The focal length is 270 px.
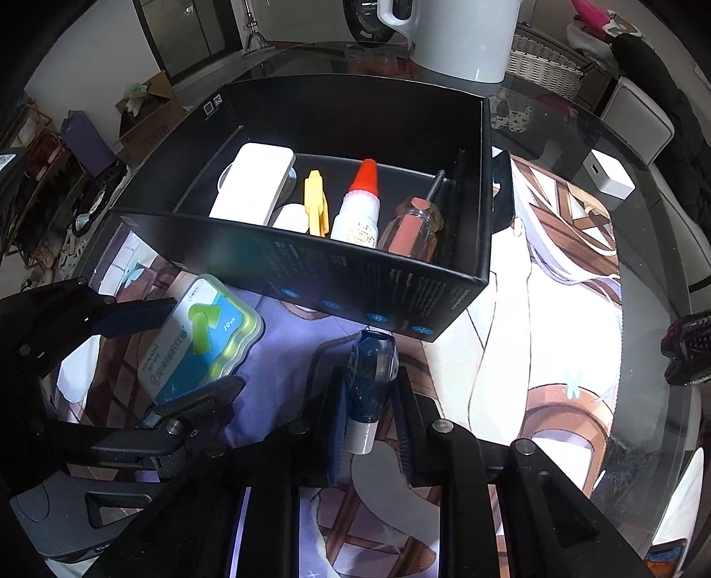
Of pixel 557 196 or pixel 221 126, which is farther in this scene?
pixel 557 196

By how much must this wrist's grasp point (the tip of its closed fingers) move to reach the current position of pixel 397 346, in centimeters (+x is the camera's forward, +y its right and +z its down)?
(0.7, 1.4, -1.7)

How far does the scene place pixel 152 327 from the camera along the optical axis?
0.400 ft

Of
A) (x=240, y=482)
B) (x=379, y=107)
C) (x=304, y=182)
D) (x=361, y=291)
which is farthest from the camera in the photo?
(x=304, y=182)

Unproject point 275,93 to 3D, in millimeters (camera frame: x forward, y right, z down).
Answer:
(132, -62, -143)

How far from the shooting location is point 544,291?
14.5 centimetres

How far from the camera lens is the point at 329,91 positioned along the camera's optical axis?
12.6cm

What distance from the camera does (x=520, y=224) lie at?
16.2 cm

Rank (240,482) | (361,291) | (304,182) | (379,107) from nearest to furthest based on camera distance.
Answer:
(240,482) < (361,291) < (379,107) < (304,182)

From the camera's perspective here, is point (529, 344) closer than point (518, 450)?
No

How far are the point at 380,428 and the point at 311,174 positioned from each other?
0.14 meters

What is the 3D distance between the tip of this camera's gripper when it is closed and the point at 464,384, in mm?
48

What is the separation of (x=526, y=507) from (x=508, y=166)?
0.417ft

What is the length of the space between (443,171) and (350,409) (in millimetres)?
148

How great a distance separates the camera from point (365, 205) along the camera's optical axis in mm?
142

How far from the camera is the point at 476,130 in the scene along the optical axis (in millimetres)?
112

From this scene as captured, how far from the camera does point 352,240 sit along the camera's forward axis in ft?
0.44

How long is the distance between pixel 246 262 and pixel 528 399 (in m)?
0.16

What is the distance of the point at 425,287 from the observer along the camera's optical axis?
0.08m

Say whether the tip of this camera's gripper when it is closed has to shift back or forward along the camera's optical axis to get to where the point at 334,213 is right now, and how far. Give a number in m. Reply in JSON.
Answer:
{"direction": "forward", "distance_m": 0.031}

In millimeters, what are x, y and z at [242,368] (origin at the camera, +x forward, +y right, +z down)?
(133, -68, 32)

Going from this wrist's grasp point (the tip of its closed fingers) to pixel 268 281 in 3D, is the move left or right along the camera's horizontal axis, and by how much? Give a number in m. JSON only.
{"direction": "left", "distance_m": 0.047}

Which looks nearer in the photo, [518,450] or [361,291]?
[518,450]

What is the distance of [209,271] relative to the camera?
13.3cm

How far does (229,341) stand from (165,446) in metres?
0.06

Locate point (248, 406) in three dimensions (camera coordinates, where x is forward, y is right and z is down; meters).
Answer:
(0.127, -0.063, 0.051)
